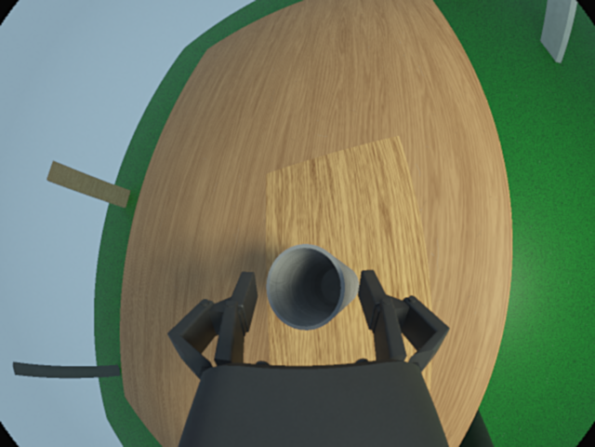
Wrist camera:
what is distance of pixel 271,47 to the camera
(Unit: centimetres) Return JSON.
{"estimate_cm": 45.8}
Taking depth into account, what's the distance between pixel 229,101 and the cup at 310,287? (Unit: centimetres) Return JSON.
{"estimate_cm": 47.0}
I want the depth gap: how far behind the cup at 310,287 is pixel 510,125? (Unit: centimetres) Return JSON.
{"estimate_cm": 37.6}
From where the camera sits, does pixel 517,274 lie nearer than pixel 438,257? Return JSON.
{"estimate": false}
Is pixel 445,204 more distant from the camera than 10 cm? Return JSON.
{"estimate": true}
